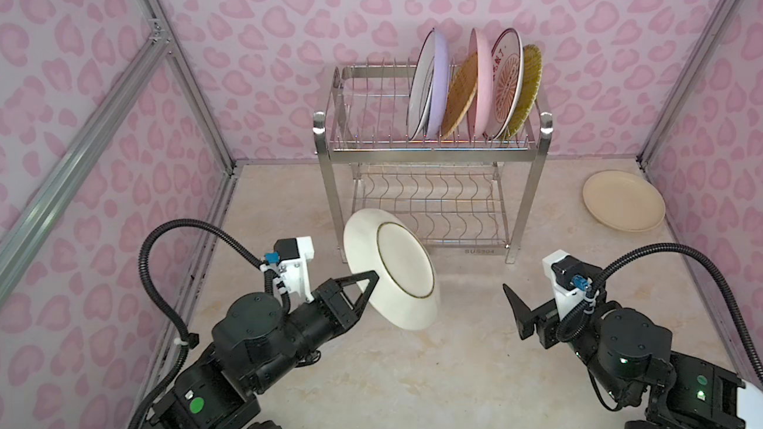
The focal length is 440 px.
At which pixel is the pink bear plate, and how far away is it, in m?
(477, 127), 0.744 m
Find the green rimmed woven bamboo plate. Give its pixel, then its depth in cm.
(528, 100), 72.6 cm
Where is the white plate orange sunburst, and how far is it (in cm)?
(506, 59), 82.3 cm
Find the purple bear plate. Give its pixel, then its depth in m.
(441, 67), 0.698 m
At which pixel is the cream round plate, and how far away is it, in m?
(625, 202), 1.165 m
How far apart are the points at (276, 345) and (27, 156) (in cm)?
49.9
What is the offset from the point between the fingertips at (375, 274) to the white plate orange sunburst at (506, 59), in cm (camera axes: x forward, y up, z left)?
19.0, 37.1, -22.9
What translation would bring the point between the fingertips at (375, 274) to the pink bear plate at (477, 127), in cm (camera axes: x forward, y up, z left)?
11.1, 23.1, -16.3
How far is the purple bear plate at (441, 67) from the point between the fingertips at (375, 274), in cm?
34.0
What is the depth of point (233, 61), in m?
1.028
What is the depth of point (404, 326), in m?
0.641
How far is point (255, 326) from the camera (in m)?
0.451
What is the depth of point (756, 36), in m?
0.877
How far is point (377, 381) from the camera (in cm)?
85.7
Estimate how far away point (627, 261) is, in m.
0.497
